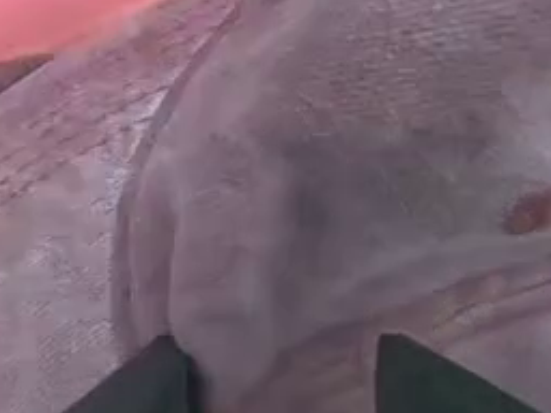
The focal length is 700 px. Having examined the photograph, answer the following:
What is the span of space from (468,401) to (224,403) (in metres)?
0.034

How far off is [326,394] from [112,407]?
0.114 ft

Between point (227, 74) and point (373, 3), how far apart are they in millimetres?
23

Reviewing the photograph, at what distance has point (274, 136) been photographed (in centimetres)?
9.7

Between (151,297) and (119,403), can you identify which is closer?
(119,403)

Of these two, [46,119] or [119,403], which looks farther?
[46,119]

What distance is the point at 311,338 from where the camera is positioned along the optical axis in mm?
98

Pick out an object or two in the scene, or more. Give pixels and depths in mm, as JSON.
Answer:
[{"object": "crown", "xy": [280, 317], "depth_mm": 96}]

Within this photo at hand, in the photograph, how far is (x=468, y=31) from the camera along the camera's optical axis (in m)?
0.093

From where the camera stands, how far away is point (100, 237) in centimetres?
11.1

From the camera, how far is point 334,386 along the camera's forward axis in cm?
9.9

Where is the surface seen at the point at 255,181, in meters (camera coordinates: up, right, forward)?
(0.003, -0.003, 0.097)

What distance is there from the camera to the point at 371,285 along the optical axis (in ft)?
0.323

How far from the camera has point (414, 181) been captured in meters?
0.095

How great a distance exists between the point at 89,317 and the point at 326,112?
50mm

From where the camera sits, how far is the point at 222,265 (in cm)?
9.7

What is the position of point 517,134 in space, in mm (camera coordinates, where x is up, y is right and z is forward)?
(9, 31, 94)

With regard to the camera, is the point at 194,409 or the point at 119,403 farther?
the point at 194,409
